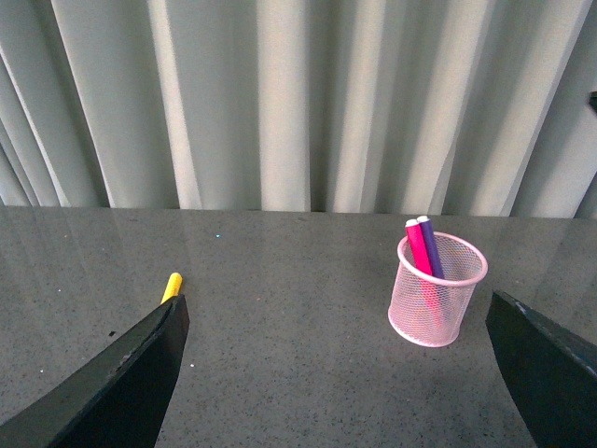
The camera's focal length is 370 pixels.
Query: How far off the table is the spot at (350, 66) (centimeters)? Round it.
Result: 25 cm
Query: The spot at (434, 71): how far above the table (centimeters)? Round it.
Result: 24 cm
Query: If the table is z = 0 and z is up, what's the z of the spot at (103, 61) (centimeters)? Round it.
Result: 25 cm
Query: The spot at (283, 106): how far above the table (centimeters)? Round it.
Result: 19 cm
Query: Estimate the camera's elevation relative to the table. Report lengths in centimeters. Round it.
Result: 31 cm
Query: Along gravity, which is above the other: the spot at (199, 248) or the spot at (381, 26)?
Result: the spot at (381, 26)
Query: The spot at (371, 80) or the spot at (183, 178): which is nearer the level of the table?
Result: the spot at (183, 178)
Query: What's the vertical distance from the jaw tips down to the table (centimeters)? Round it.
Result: 24 cm
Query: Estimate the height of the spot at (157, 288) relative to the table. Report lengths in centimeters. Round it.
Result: 0 cm
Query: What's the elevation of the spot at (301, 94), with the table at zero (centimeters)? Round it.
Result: 21 cm
